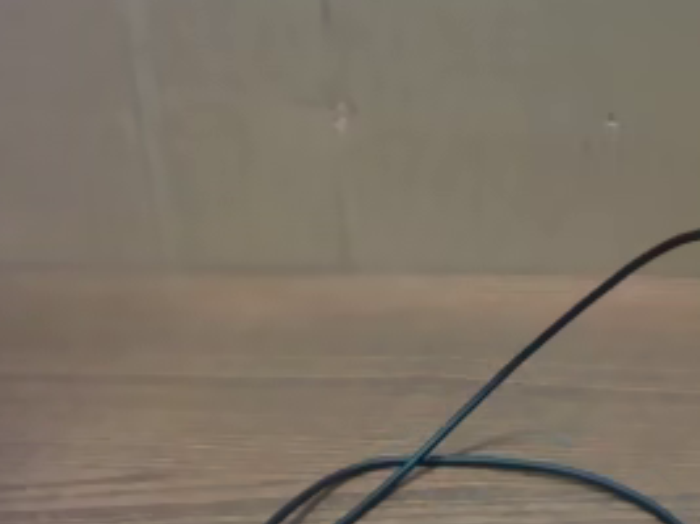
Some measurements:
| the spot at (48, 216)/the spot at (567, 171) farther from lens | the spot at (48, 216) |
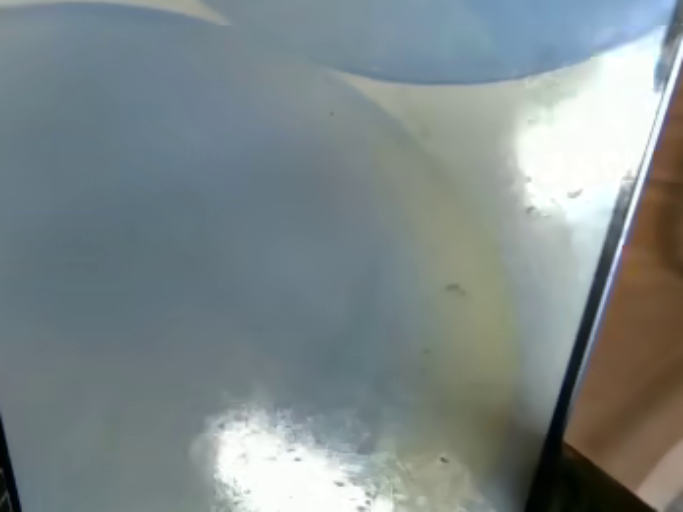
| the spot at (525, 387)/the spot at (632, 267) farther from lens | the spot at (632, 267) |
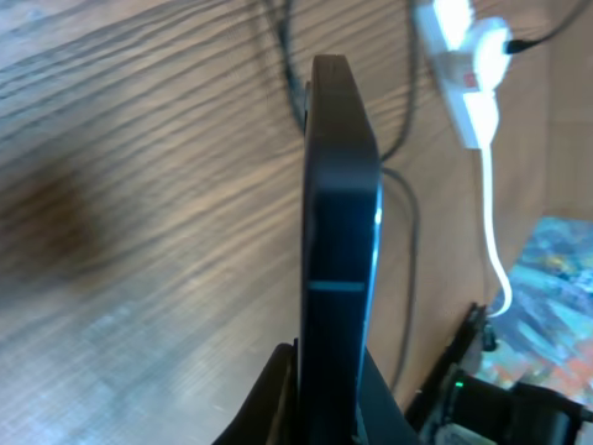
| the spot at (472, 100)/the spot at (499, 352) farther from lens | the spot at (499, 352) |
